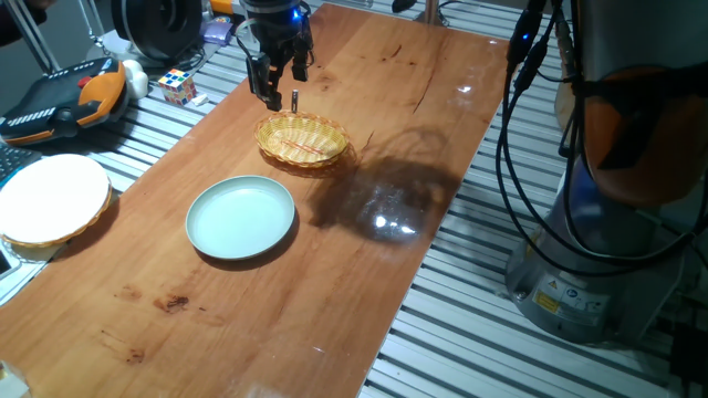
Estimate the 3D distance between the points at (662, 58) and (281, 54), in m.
0.492
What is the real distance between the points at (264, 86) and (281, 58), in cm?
5.1
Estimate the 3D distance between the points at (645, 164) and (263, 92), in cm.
50.1
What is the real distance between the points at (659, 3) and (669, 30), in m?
0.024
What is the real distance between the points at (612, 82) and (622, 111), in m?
0.028
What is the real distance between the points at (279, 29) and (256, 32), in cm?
3.7
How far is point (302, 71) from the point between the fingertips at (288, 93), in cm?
4.6
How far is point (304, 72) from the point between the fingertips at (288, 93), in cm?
4.6
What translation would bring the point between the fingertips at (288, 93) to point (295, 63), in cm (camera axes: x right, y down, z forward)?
1.2, -5.0, 0.4
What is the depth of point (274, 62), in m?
0.749
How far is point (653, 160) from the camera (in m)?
0.470
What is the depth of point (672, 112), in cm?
45.1
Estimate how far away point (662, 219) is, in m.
0.500
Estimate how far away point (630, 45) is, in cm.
45.1
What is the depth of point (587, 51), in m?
0.488
